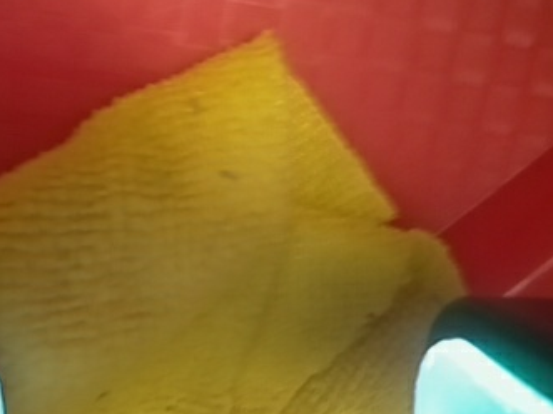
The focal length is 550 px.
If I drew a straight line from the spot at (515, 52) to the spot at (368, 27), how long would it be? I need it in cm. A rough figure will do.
3 centimeters.

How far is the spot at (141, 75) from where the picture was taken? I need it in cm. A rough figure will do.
10 centimeters.

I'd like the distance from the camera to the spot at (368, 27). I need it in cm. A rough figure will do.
11 centimeters.

